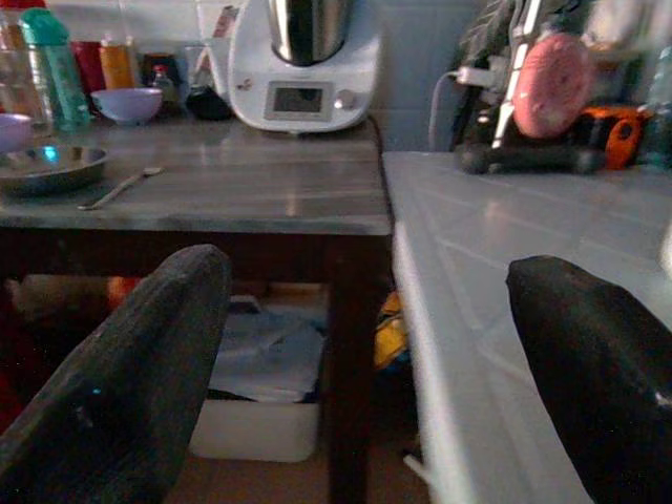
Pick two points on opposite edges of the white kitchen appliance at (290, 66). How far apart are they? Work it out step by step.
True size: about 28.2 cm
Opposite edges: (229, 66), (378, 66)
Size in the image = 378 - 229 = 149 px
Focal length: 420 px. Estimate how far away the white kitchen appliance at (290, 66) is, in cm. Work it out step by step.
Depth = focal length * true size / size in the image = 420 * 28.2 / 149 = 79.5 cm
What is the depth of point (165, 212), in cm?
44.0
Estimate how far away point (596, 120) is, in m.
0.60
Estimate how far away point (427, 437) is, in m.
0.21
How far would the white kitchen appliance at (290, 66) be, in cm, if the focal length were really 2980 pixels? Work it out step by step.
Depth = focal length * true size / size in the image = 2980 * 28.2 / 149 = 564.0 cm
